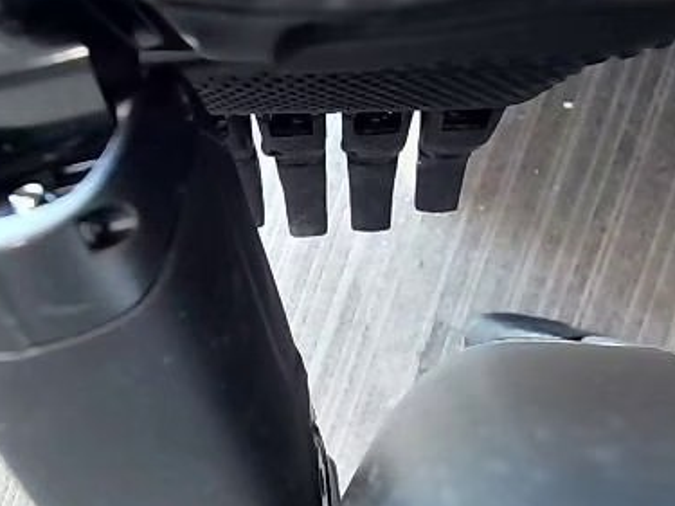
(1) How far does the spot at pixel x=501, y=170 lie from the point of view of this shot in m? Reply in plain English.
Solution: That's 0.597 m.
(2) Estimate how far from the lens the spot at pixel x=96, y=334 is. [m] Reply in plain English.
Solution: Its depth is about 0.059 m.
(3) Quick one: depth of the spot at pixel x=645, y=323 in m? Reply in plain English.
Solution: The depth is 0.558 m.
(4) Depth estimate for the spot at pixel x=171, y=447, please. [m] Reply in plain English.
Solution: The spot at pixel x=171, y=447 sits about 0.069 m away.
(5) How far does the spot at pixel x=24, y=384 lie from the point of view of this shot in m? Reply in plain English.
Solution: 0.061 m, roughly.
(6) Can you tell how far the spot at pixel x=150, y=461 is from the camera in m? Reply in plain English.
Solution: 0.069 m or so.
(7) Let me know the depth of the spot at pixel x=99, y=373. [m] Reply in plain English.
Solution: Somewhere near 0.062 m.
